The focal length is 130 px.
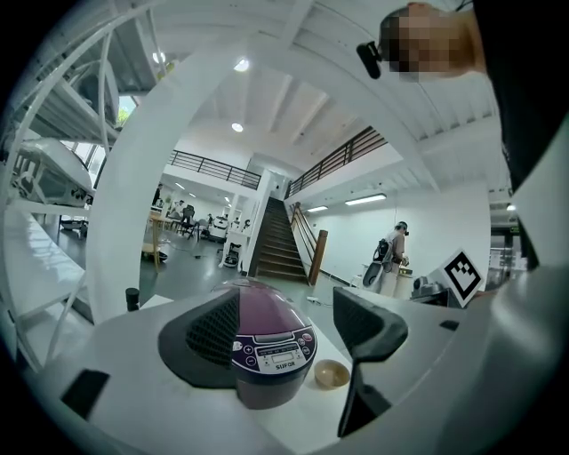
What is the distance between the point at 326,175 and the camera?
3.41 m

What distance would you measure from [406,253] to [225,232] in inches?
230.81

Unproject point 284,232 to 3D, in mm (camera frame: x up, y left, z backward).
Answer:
(-222, 136, -4350)

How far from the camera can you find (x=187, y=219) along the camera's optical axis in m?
4.22

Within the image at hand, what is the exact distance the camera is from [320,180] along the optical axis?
366.5 centimetres

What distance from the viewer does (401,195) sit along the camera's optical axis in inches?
99.84

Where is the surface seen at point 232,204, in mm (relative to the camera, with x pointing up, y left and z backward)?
(966, 2584, -5904)

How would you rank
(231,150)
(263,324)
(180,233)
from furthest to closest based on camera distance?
(231,150) → (180,233) → (263,324)

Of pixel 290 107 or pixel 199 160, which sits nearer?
pixel 290 107

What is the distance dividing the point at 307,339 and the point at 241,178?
7257mm

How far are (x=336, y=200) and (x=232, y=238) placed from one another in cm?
351.8

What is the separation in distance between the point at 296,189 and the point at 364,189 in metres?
3.25

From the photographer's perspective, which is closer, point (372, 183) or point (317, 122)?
point (372, 183)

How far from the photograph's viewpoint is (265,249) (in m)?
3.28

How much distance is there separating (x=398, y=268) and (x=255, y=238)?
260.9cm

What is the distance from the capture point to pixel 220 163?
18.949 ft

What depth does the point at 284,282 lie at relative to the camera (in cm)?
261.1

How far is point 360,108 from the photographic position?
104.8cm

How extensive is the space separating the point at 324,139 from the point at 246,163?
4.30 m

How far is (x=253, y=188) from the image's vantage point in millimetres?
6519

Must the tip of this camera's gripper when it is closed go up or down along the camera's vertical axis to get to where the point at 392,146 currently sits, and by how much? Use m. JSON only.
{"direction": "up", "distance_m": 1.105}

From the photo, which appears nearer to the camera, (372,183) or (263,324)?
(263,324)

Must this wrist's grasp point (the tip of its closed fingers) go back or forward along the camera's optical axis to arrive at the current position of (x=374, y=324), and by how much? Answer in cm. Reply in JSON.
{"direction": "back", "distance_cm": 6.4}

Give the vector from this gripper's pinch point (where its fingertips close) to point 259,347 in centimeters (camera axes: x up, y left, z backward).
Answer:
(-15.5, 5.8, -7.0)

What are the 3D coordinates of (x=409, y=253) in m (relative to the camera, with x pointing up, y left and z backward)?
(-0.566, -2.427, -2.115)

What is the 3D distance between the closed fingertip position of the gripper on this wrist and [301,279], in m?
3.08

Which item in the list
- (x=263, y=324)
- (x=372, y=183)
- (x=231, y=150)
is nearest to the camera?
(x=263, y=324)
